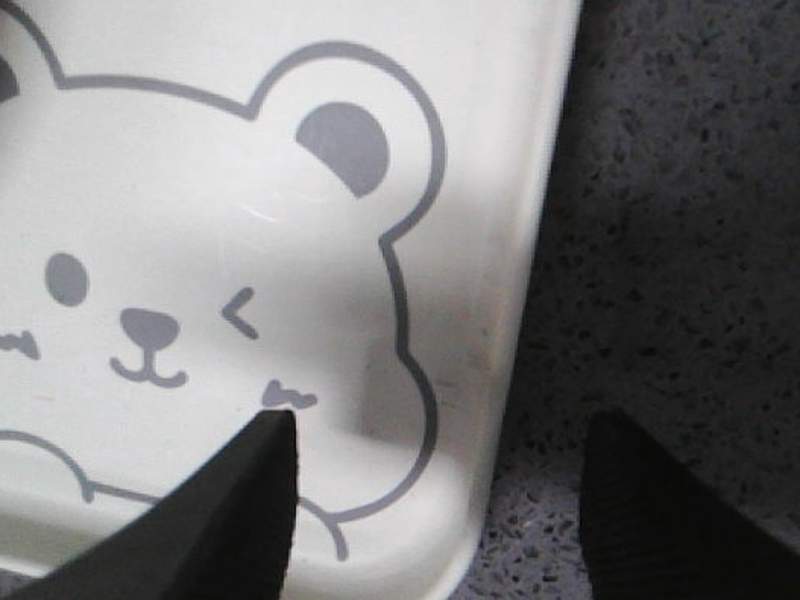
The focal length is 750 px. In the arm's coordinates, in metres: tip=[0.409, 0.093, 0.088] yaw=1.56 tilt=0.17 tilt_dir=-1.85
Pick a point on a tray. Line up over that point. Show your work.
Tray: pixel (188, 137)
Where the gripper would land: (461, 411)
Gap right in the image ≈ -0.050 m
Gap up in the image ≈ 0.046 m
Image right, in the arm's axes = (cos(yaw), sin(yaw)) = (cos(1.56), sin(1.56)) = (0.011, 1.000)
Image up, in the arm's axes = (-sin(yaw), cos(yaw)) = (-1.000, 0.011)
Move = gap right × image right + gap up × image up = -0.050 × (0.011, 1.000) + 0.046 × (-1.000, 0.011) = (-0.047, -0.049) m
Goal = tip + move = (0.409, 0.093) + (-0.047, -0.049) = (0.362, 0.044) m
Distance to move = √((-0.047)² + (-0.049)²) = 0.068 m
Lined up before the move (within 0.02 m)? 0.068 ≥ 0.02, so no
